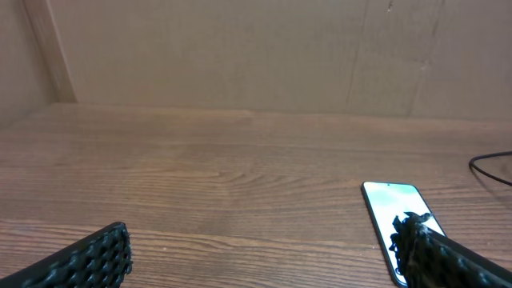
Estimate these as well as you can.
Prompt: For the phone, what's the left/right correction for the gripper?
A. 18.2 cm to the left
B. 18.2 cm to the right
Response: B.

Prompt: Compute the depth of the phone in camera coordinates.
A. 80.6 cm
B. 52.9 cm
C. 34.7 cm
Response: C.

